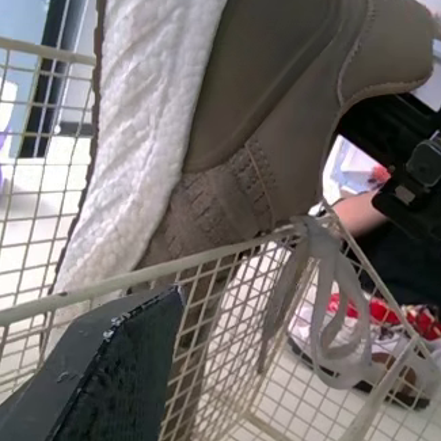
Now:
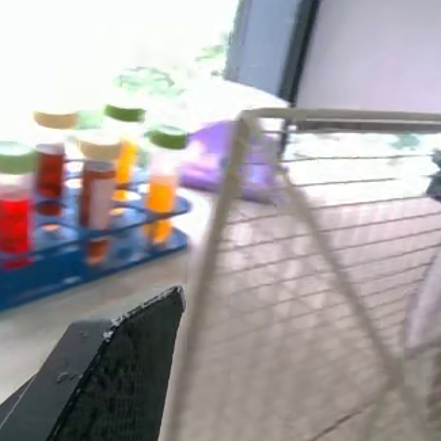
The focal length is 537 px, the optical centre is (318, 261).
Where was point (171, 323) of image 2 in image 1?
on the gripper
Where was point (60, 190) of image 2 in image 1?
out of view
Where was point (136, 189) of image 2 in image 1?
out of view
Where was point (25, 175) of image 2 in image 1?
out of view
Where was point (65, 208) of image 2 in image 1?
out of view
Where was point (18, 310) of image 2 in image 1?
out of view
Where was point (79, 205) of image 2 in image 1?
out of view
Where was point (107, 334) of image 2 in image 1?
on the gripper
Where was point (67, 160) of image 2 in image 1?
out of view
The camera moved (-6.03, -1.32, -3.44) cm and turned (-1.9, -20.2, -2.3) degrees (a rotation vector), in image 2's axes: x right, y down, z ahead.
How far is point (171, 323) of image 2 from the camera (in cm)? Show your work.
Same point in image 1: it moves with the camera, so can't triangulate
Depth ≈ 9.4 cm
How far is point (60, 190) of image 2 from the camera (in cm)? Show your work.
Same point in image 1: out of view, so can't triangulate
Depth ≈ 42.2 cm
